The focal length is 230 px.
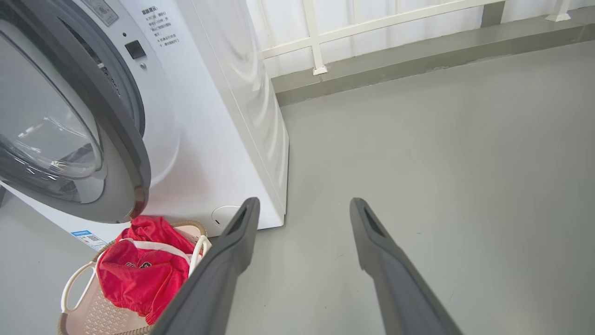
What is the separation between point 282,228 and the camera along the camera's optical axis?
58.9 centimetres

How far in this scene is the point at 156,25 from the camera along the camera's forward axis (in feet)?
0.97

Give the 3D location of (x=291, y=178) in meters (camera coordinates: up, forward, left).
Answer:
(-0.039, 0.725, 0.014)

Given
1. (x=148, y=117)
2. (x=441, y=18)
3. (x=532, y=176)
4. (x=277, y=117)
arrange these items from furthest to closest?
(x=441, y=18) > (x=277, y=117) > (x=532, y=176) > (x=148, y=117)

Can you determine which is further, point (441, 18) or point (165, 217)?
point (441, 18)

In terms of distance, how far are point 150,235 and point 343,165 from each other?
535 millimetres

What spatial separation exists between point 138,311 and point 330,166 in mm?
578

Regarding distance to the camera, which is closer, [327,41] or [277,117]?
[277,117]

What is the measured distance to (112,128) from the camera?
255mm

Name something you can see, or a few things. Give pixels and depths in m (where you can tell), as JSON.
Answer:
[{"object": "washing machine door", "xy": [126, 140]}, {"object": "clothes", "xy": [140, 269], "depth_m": 0.418}, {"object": "basket", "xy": [93, 318], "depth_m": 0.443}]

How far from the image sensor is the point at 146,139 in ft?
1.41

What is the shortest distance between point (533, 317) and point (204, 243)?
57.4 centimetres

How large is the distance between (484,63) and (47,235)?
1.93 metres

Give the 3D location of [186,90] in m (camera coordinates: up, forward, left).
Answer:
(0.118, 0.350, 0.169)

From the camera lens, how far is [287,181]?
721 millimetres

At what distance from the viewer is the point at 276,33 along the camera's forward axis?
1092 mm

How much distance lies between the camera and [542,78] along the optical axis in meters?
0.77

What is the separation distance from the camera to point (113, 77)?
351mm
